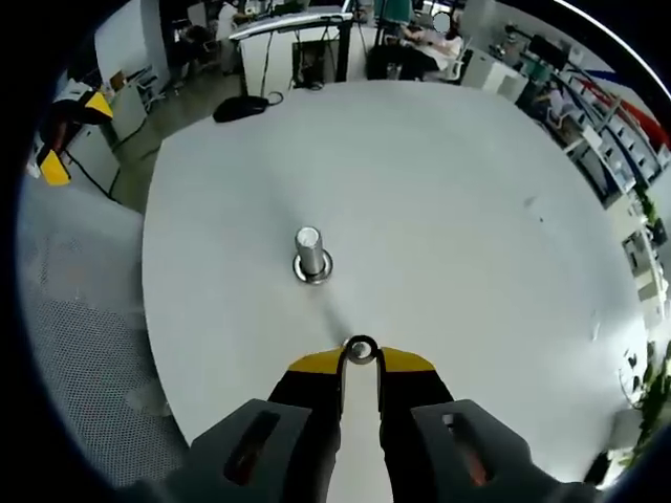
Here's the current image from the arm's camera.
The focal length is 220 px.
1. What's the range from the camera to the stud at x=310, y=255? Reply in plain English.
From the lens, the stud at x=310, y=255 is about 16.1 cm away.
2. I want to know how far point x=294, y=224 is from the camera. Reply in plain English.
In this image, the depth of point x=294, y=224 is roughly 23.2 cm.
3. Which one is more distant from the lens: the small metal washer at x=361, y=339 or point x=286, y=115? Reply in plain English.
Of the small metal washer at x=361, y=339 and point x=286, y=115, the one farther from the camera is point x=286, y=115.
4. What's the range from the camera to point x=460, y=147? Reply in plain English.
Point x=460, y=147 sits 33.4 cm from the camera.
